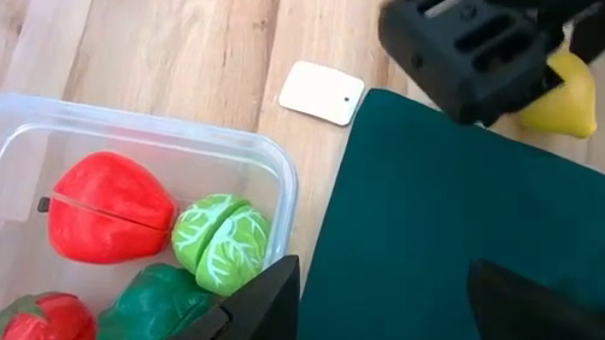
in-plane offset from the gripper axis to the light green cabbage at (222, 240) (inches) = left 2.7, down 1.0
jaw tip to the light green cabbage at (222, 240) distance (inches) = 4.2
